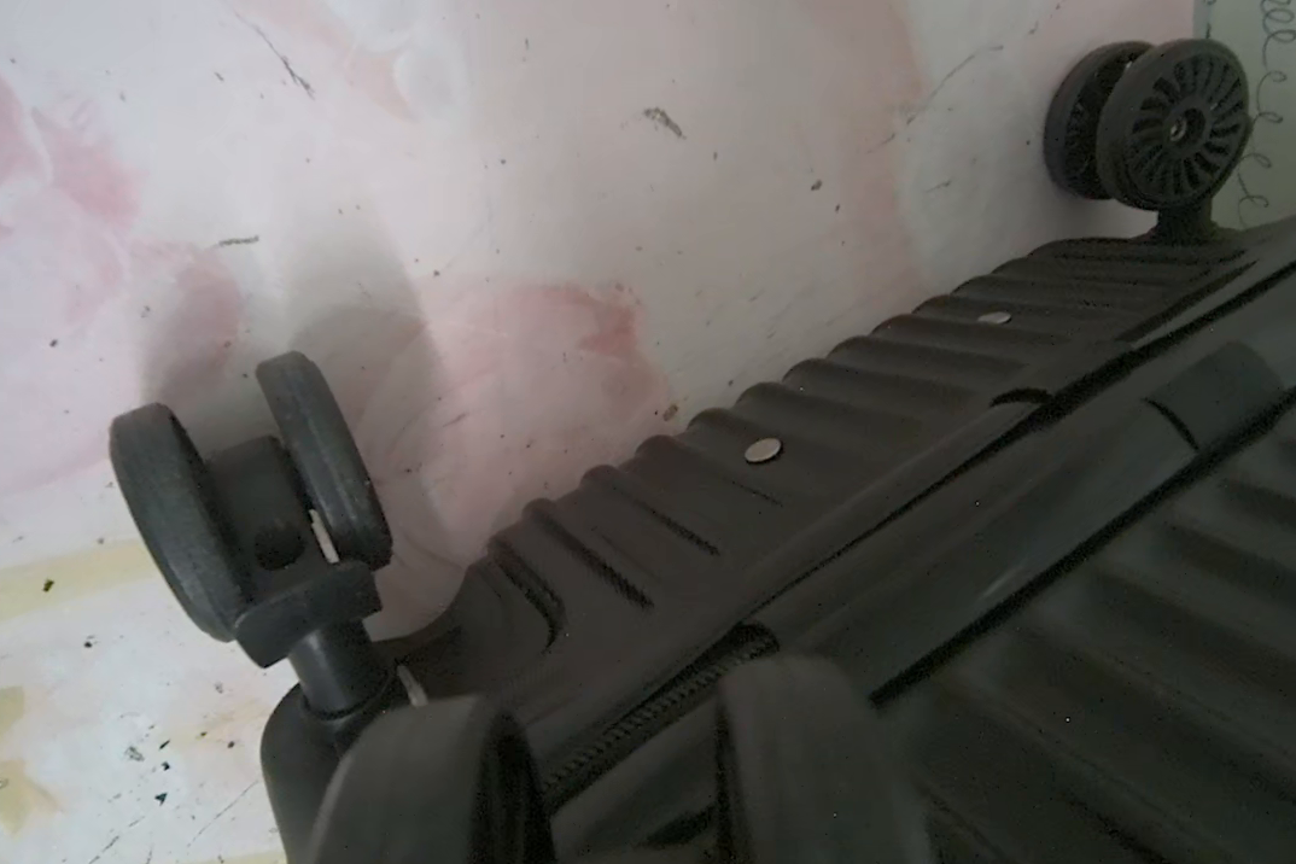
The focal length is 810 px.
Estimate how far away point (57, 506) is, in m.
0.19
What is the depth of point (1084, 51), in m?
0.32
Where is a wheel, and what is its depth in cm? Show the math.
Pixel: (310, 422)
Opposite edges: (281, 354), (373, 567)
Size in pixels = √((373 - 281)² + (567 - 354)²) = 232 px
Real size ≈ 5.4 cm
Distance = focal length × real size / size in pixels = 810 × 5.4 / 232 = 18.9 cm
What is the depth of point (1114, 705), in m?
0.14
